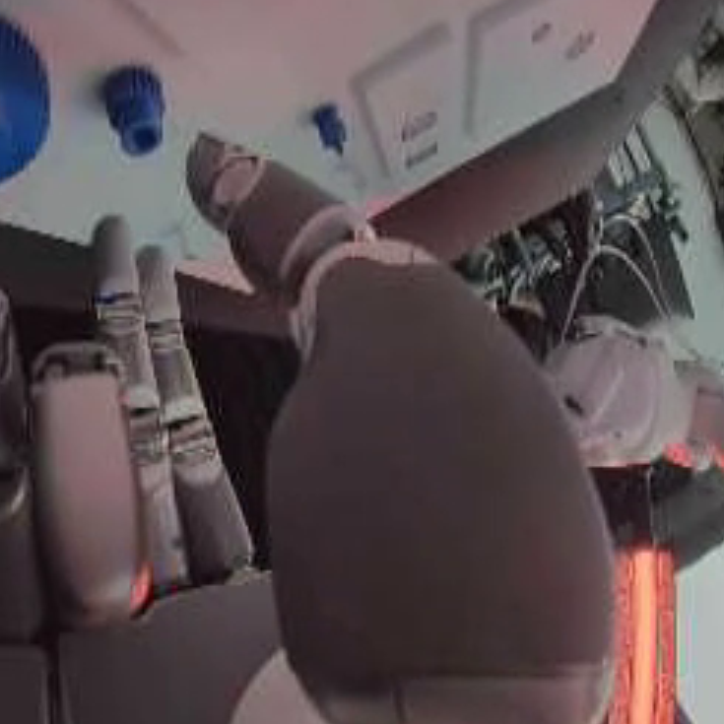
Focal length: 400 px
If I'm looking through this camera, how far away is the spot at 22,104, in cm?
around 8.0 centimeters
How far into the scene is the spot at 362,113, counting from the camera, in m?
around 0.210 meters
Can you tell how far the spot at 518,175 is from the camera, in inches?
around 17.2 inches
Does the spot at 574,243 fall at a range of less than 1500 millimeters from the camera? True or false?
true
